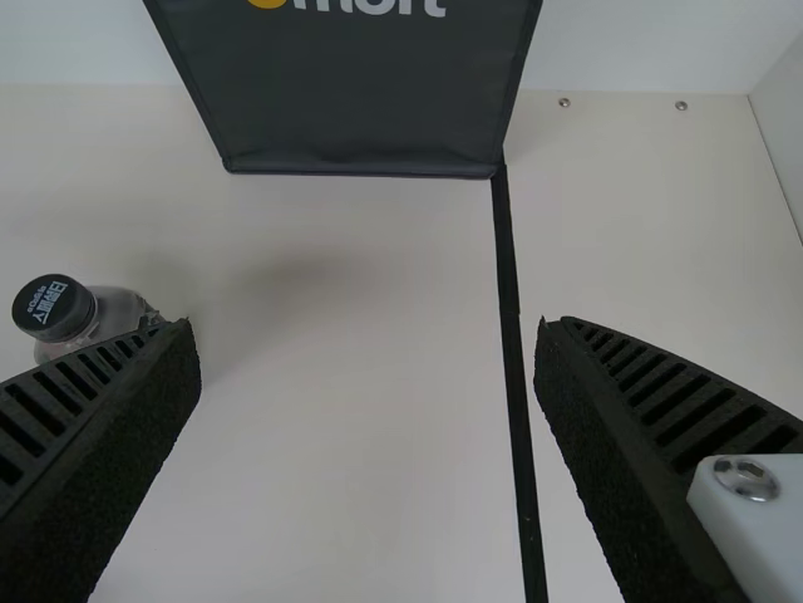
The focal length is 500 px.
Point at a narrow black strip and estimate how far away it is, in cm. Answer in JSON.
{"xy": [503, 222], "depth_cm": 51.2}
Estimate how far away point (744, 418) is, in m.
0.076
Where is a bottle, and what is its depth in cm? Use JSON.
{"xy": [65, 314], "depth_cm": 28.6}
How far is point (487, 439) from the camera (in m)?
0.420
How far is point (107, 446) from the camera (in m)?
0.078
